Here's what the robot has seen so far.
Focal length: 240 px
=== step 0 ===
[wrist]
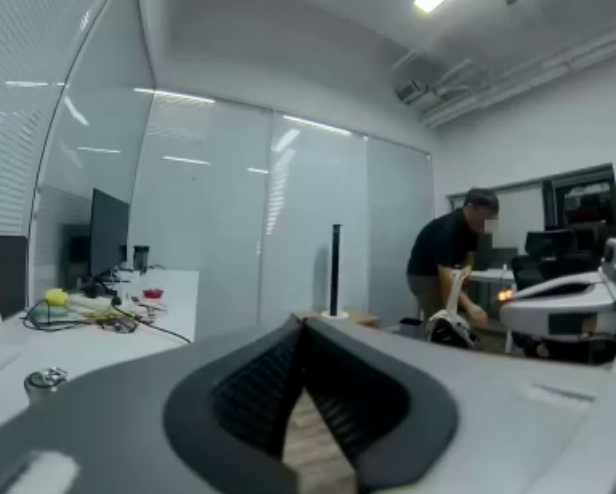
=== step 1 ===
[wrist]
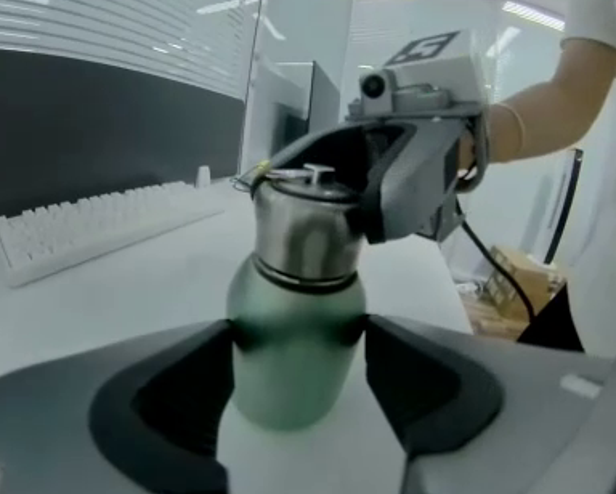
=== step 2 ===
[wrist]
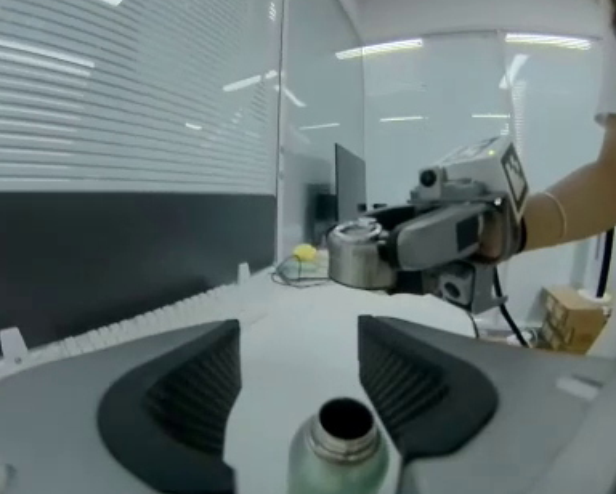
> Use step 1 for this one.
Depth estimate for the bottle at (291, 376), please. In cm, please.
Approx. 9 centimeters
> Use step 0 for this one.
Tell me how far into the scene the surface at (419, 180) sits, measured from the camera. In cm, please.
Approx. 332 centimeters
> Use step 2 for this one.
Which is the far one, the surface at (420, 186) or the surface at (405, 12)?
The surface at (405, 12)
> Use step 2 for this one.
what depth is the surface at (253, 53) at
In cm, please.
Approx. 61 centimeters
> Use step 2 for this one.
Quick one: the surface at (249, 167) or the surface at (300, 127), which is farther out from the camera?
The surface at (300, 127)
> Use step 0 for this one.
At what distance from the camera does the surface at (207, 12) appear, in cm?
Approx. 177 centimeters
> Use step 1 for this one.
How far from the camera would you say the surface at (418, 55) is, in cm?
Approx. 13 centimeters
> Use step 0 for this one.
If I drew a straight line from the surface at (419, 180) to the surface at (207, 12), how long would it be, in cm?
Approx. 358 centimeters
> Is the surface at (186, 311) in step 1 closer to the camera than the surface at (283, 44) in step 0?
Yes
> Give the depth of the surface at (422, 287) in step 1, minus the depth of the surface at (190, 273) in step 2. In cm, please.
-20 centimeters
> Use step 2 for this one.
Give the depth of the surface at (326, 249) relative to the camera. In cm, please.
Approx. 107 centimeters
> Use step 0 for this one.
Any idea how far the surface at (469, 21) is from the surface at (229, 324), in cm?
Approx. 426 centimeters
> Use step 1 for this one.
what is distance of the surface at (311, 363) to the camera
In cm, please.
Approx. 9 centimeters
